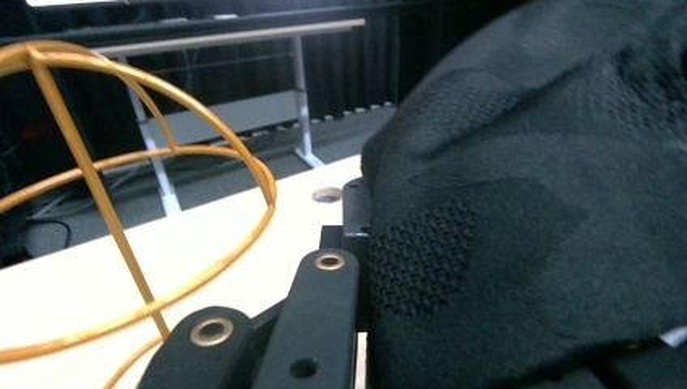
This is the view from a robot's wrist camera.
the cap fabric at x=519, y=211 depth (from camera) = 6 centimeters.
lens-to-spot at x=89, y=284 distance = 39 centimeters.
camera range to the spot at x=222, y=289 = 37 centimeters.
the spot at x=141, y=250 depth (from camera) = 43 centimeters.
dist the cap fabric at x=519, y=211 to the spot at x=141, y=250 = 47 centimeters.
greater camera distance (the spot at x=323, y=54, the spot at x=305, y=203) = The spot at x=323, y=54.
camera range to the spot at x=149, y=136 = 152 centimeters.
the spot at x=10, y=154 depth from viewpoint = 154 centimeters.
